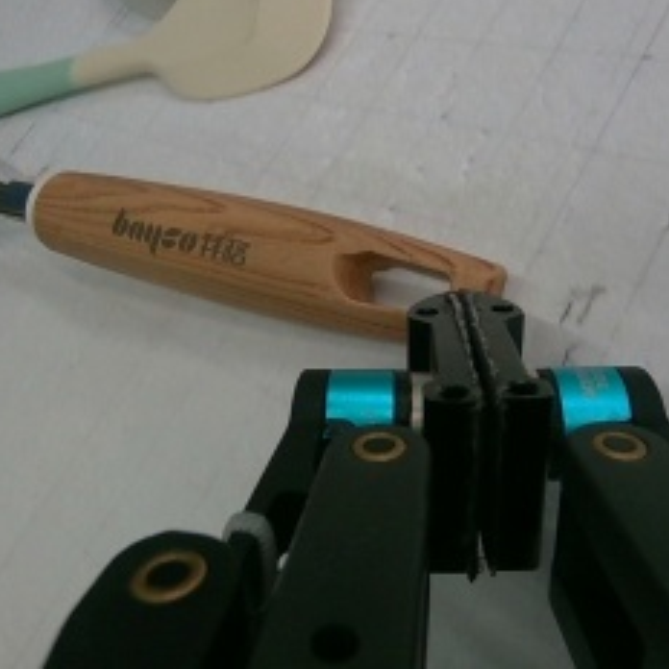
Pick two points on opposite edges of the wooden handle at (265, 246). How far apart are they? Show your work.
Real size ≈ 2.1 cm
Edges: (253, 307), (274, 205)
Size in the image = √((274 − 253)² + (307 − 205)²) = 104 px
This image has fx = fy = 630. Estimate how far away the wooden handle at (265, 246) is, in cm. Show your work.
Distance = focal length × real size ÷ size in the image = 630 × 2.1 ÷ 104 = 12.7 cm
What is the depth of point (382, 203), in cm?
13.9
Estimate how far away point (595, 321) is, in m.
0.107
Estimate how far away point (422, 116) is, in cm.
14.5
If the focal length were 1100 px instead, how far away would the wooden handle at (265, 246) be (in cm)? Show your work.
Distance = focal length × real size ÷ size in the image = 1100 × 2.1 ÷ 104 = 22.2 cm
